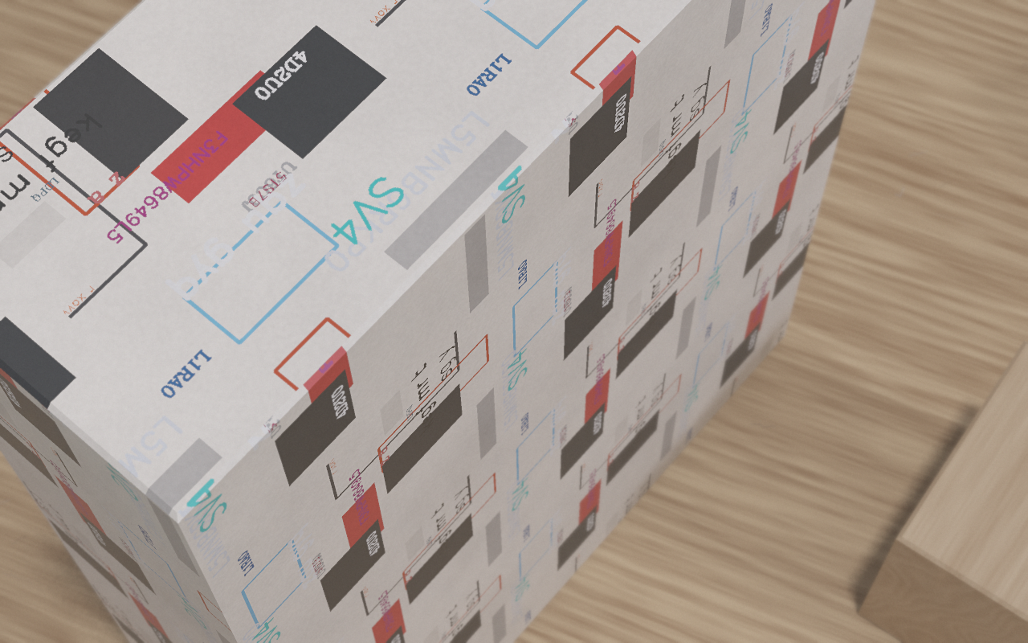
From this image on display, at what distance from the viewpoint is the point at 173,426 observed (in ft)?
0.817

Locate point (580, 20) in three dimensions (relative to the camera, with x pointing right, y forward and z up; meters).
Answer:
(0.009, 0.274, 0.042)

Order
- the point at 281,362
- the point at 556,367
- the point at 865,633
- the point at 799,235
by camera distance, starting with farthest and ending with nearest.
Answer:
1. the point at 865,633
2. the point at 799,235
3. the point at 556,367
4. the point at 281,362

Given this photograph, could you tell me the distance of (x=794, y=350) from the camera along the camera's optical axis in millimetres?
487

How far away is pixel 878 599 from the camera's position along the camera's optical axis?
0.443m

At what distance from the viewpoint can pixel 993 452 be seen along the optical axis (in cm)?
41.7

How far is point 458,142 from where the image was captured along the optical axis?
0.266 m

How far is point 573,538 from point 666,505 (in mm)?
40

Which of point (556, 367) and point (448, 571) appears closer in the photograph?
point (556, 367)

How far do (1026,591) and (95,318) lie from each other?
0.735 feet

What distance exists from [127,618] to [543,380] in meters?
0.109

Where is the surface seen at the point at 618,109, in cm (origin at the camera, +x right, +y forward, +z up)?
(1.5, 28.0, 3.0)

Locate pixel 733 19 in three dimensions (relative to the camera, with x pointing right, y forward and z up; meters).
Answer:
(0.033, 0.297, 0.045)

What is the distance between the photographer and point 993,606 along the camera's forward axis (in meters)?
0.406

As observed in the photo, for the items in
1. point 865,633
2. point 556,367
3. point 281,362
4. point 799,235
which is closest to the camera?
point 281,362

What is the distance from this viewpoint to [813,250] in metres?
0.499

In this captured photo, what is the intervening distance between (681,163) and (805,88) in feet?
0.146

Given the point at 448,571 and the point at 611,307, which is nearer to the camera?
the point at 611,307

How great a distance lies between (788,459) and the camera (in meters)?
0.475

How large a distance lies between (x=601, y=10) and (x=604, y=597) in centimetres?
21.5

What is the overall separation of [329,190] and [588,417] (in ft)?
0.418

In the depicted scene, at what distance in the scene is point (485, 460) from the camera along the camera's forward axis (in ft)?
1.115

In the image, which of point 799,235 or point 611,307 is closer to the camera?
point 611,307
